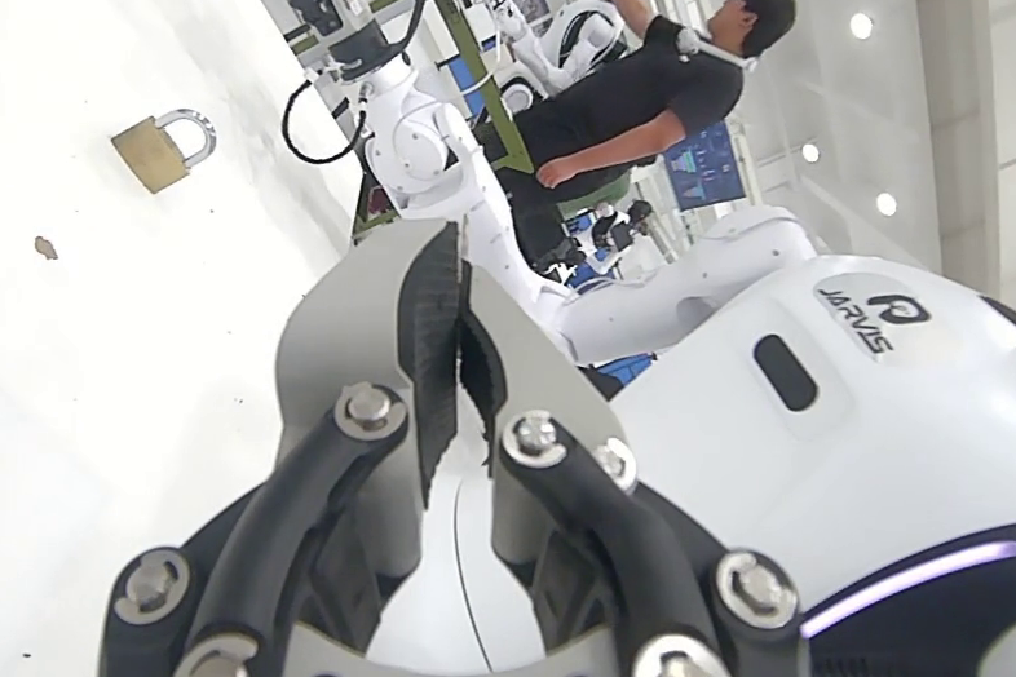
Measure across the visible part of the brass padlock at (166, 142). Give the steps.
True size ~ 4.1 cm
Edges: (153, 118), (185, 174)
Size in pixels = sqrt((185 - 153)**2 + (174 - 118)**2) = 64 px
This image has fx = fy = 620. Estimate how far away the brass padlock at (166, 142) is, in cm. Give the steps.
Distance = focal length * true size / size in pixels = 620 * 4.1 / 64 = 39.7 cm
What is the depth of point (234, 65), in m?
0.631
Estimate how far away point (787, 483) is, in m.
0.358
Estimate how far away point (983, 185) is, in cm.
421.6
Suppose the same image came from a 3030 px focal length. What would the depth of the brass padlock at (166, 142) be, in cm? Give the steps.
Distance = focal length * true size / size in pixels = 3030 * 4.1 / 64 = 194.1 cm
